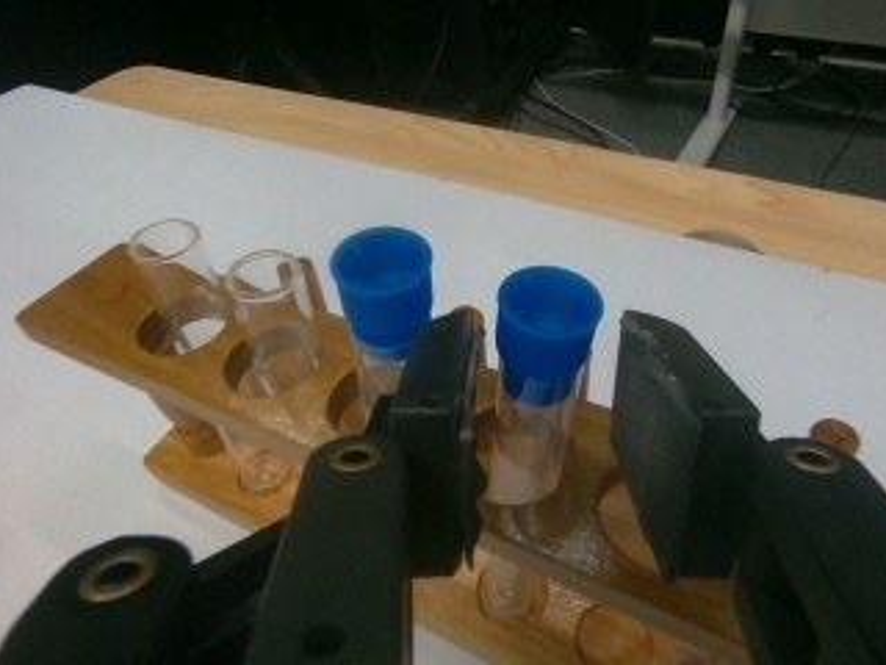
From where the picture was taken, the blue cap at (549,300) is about 0.083 m away.
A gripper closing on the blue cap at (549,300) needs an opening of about 0.012 m.
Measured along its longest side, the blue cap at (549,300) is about 0.019 m.
